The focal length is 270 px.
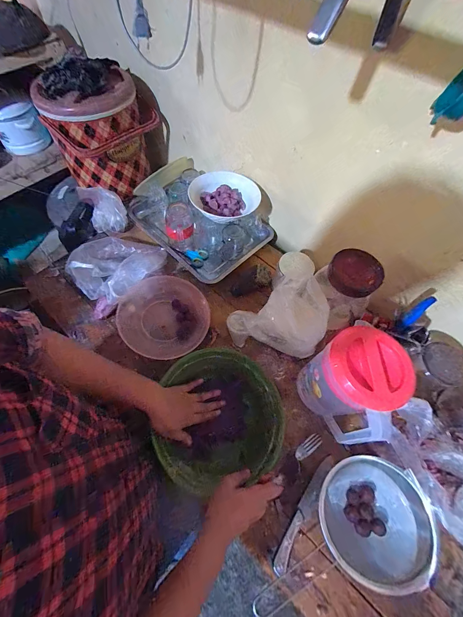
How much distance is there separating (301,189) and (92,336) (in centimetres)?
66.7

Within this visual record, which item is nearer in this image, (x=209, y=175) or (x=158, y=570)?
(x=158, y=570)

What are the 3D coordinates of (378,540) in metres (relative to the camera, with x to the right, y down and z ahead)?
(0.242, 0.382, 0.502)

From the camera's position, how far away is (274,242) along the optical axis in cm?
85.4

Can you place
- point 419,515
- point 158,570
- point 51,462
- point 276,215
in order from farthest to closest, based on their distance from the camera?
1. point 276,215
2. point 419,515
3. point 158,570
4. point 51,462

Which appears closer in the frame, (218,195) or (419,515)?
(419,515)

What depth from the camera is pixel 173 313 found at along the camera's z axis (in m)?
0.68

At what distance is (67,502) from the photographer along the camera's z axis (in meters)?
0.22

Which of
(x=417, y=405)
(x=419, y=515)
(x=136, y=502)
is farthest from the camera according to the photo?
(x=417, y=405)

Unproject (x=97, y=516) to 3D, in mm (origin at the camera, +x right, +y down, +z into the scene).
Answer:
(-115, 175, 239)

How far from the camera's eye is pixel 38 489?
201mm

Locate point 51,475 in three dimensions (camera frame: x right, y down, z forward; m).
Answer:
(-0.141, 0.128, 0.214)

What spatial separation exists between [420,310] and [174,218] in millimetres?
615

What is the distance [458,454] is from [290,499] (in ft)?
1.00

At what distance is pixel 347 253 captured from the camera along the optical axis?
57.4 centimetres

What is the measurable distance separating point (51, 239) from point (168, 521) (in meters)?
1.45

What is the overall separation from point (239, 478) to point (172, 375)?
0.685 feet

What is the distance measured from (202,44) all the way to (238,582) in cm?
173.0

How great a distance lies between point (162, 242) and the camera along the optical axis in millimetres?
800

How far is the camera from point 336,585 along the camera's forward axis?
0.51m

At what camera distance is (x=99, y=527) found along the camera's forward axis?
0.24 metres

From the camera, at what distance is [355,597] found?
1.659ft
